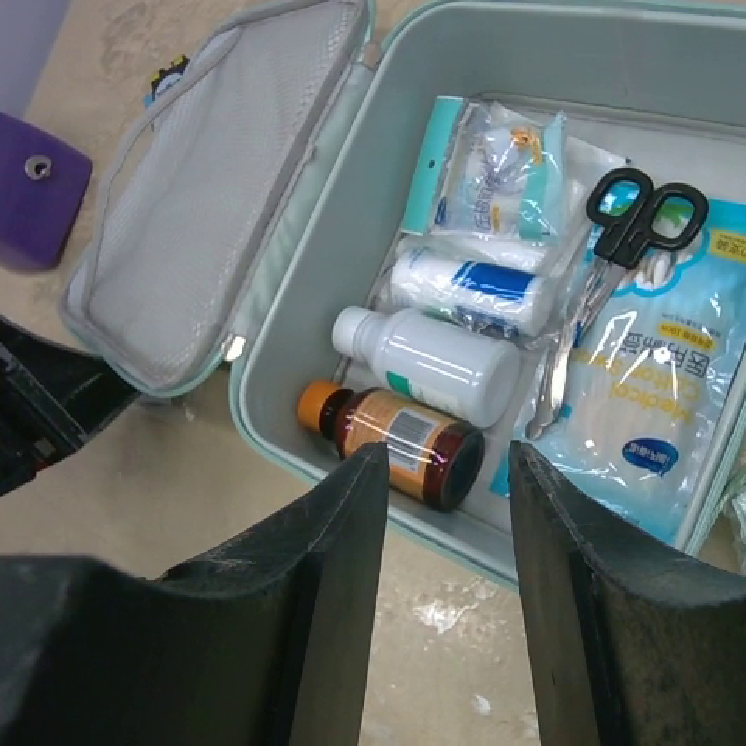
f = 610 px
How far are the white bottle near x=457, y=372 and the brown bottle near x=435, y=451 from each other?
about 3.9 centimeters
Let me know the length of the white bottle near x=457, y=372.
about 10.3 centimeters
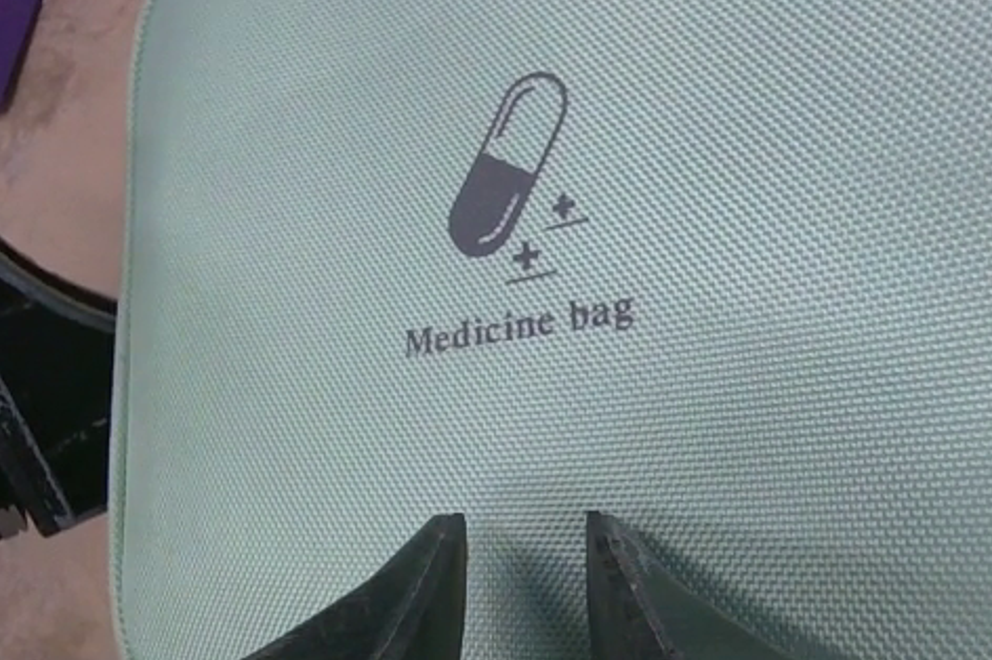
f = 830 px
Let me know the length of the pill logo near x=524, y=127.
about 3.9 centimeters
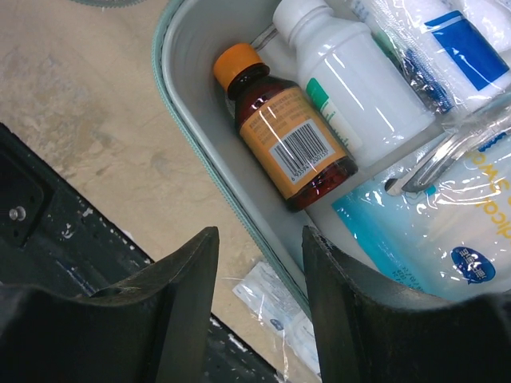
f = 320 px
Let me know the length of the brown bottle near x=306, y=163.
about 9.4 centimeters
